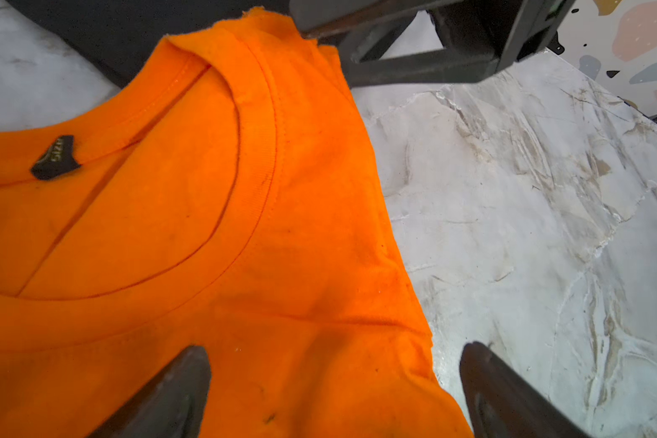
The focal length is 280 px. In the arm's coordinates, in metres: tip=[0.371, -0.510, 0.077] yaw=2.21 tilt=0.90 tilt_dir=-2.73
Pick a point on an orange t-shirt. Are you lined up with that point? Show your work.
Orange t-shirt: at (212, 236)
Spot straight below the gripper: (319, 348)
Offset right in the picture ≈ -0.050 m
Offset up in the picture ≈ 0.042 m
Picture right, in the arm's axes = (cos(yaw), sin(yaw)) = (cos(2.21), sin(2.21)) = (-0.597, 0.803)
Picture up, in the arm's axes = (-sin(yaw), cos(yaw)) = (-0.803, -0.597)
Move = offset right * picture right + offset up * picture up = -0.050 * (-0.597, 0.803) + 0.042 * (-0.803, -0.597) = (-0.004, -0.065) m
New position = tip + move = (0.371, -0.510) + (-0.004, -0.065) = (0.367, -0.575) m
Length of the move = sqrt((-0.004)^2 + (-0.065)^2) = 0.065 m
Lined up (within 0.02 m)? 0.065 >= 0.02, so no
